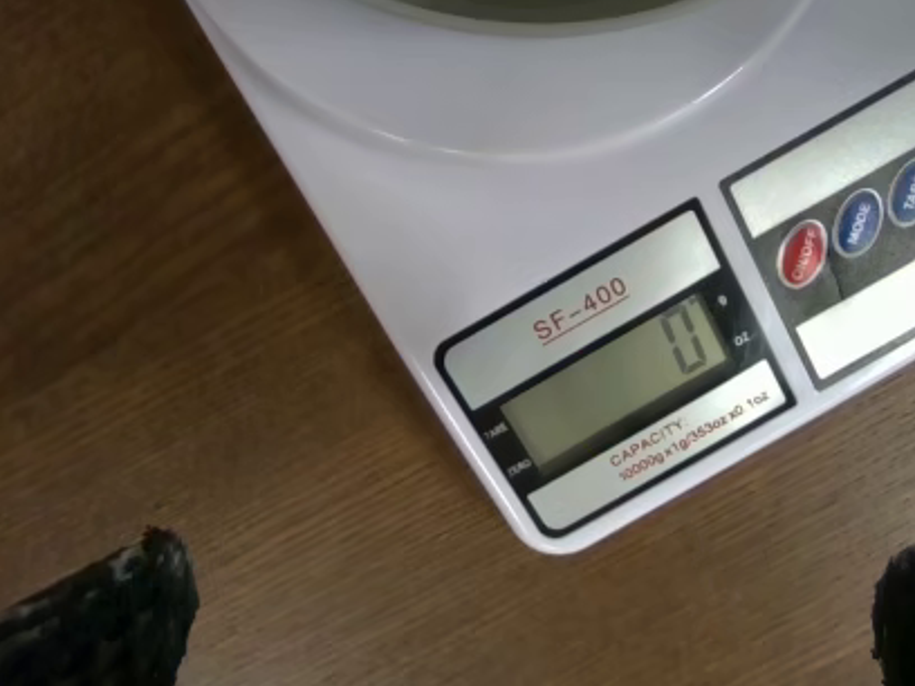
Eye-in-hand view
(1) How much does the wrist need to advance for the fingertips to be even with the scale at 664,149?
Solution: In the pointing direction, the distance still to close between the jaws and the scale at 664,149 is 0.09 meters.
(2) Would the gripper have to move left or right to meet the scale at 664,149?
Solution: In this image, the scale at 664,149 sits on the gripper's right.
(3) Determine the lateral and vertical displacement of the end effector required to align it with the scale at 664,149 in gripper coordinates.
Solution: To center the scale at 664,149 on the tool axis, the gripper moves 0.03 meters right and 0.04 meters up.
